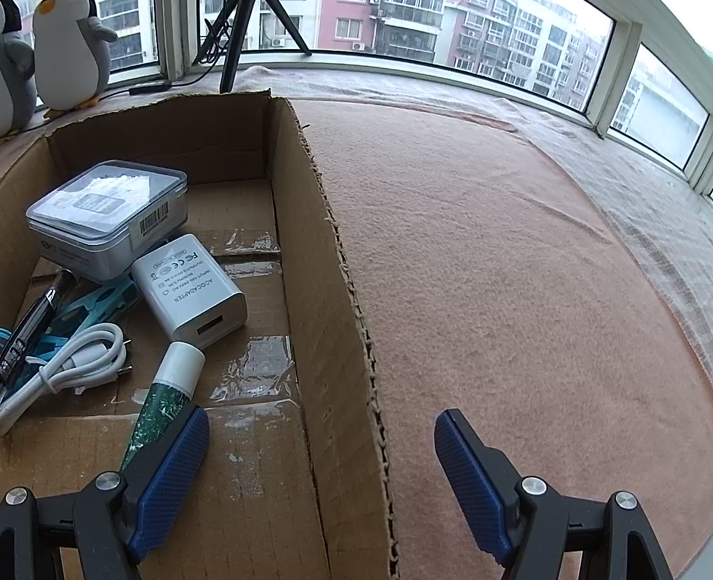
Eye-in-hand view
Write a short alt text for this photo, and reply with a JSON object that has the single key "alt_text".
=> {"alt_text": "Two gripper fingers with blue pads in front of an open box of small items, on a pinkish cloth beside windows."}
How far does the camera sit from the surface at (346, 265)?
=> ~9.8cm
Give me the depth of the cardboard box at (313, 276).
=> ~12.3cm
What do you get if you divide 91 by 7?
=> Dividing 91 by 7 gives 13.
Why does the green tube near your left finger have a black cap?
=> It doesn't; the cap on the green tube is white.
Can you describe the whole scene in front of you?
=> An open cardboard box holding a white power adapter, a coiled white cable, a clear-lidded case, a green tube and a few other small things sits on the left. To its right is a wide stretch of pinkish cloth, with my two blue-padded gripper fingers in the foreground. Behind, penguin figures stand by the windows, and apartment buildings can be seen outside.
